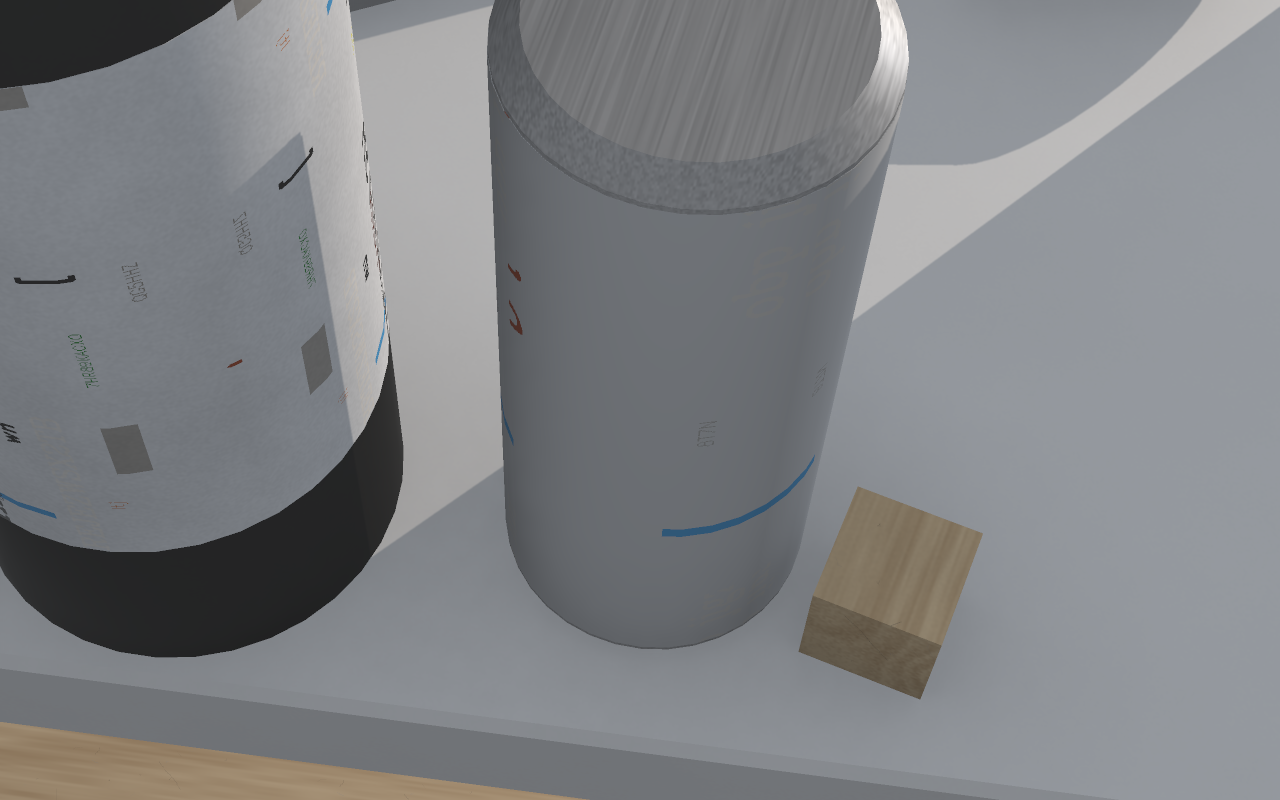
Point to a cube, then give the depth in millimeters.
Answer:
[888, 592], 334 millimeters

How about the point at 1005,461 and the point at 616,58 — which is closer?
the point at 616,58

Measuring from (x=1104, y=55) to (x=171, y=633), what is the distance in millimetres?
227

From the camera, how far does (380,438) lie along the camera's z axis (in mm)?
338

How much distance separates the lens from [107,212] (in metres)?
0.242

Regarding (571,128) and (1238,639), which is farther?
(1238,639)

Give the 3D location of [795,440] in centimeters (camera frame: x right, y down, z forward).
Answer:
(2.3, 0.6, 30.0)

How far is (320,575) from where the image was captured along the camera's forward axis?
13.54 inches

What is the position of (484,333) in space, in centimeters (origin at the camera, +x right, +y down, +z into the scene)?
(-3.0, -1.3, 38.4)

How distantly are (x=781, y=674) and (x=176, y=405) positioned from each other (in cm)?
12.2

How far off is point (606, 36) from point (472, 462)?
13.7cm

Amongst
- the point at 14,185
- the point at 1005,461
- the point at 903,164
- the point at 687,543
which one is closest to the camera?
the point at 14,185

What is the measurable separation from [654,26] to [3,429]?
110mm

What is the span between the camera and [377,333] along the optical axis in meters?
0.319

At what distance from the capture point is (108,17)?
0.709 ft

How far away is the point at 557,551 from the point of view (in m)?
0.329

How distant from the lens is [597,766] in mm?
352

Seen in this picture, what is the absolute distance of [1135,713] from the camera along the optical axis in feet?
1.144
